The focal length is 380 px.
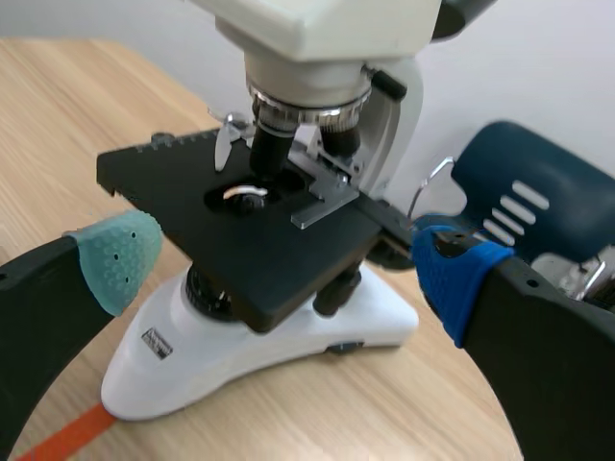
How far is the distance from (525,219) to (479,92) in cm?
39.4

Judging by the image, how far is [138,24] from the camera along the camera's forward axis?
115.1cm

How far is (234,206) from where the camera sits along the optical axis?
23.5cm

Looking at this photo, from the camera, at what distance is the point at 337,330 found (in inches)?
13.59

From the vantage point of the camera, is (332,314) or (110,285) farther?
(332,314)

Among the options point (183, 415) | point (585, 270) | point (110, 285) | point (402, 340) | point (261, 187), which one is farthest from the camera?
point (585, 270)

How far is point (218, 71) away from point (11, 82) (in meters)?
0.70

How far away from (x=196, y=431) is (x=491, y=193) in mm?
1068

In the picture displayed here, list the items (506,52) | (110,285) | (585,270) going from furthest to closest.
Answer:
1. (585,270)
2. (506,52)
3. (110,285)

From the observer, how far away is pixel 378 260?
0.32 metres

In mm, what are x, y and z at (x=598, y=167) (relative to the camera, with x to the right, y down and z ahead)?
(758, -163, 988)

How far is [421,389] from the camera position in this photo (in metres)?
0.38

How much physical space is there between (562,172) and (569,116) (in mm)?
184

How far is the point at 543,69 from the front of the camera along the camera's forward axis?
1.01 meters

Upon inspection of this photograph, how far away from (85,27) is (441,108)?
46.32 inches

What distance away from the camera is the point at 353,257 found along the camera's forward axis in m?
0.23

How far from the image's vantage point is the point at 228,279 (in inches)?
6.95

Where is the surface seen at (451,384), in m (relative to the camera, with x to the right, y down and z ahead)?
(0.147, 0.167, 0.398)

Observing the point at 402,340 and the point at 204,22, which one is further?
the point at 204,22

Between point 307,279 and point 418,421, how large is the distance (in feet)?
0.81

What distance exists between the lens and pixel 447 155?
1.22 meters

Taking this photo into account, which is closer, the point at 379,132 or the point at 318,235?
the point at 318,235

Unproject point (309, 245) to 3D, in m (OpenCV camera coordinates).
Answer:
(-0.002, 0.009, 0.212)
